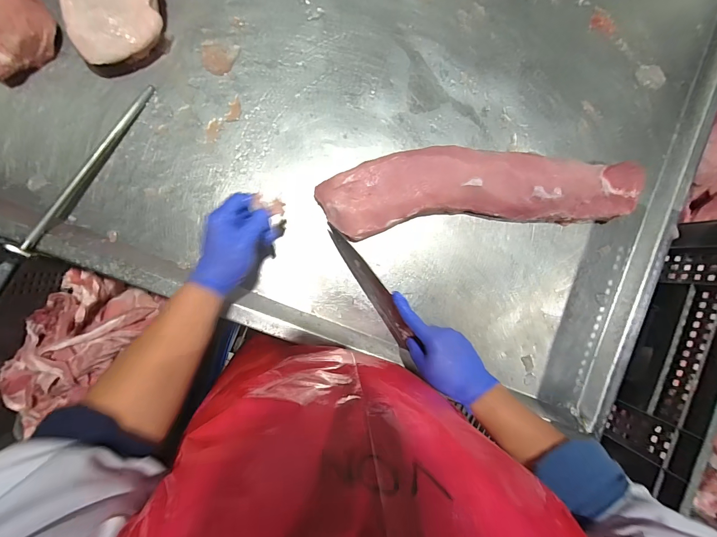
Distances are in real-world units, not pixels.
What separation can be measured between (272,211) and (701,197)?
102.8cm

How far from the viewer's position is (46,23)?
0.48 m

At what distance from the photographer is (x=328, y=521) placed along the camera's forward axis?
19.6 cm

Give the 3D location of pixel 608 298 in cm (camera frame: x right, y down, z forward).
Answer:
(46.2, 5.6, 61.5)

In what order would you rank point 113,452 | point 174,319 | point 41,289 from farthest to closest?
point 41,289, point 174,319, point 113,452

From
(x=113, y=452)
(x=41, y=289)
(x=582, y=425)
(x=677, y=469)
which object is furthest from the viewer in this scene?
(x=41, y=289)

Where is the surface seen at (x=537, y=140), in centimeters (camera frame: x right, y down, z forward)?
(32.5, -23.2, 60.3)

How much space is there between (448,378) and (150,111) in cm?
59.6

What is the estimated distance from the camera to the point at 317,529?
0.19m

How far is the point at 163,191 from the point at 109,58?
0.20 m

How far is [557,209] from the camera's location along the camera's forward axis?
564mm

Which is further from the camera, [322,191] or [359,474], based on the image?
[322,191]

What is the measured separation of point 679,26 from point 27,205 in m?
1.17

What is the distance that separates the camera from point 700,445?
0.48m

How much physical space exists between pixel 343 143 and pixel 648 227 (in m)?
0.58

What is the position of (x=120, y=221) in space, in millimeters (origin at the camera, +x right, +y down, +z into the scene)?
(-366, -72, 511)

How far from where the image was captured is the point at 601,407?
1.954 ft

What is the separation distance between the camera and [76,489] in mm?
240

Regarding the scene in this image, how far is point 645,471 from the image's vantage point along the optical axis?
1.747 ft

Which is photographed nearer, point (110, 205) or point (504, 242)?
point (110, 205)

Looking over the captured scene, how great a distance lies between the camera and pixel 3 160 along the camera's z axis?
19.20 inches

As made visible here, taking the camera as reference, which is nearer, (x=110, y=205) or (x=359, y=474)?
(x=359, y=474)

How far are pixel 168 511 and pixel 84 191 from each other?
1.633ft
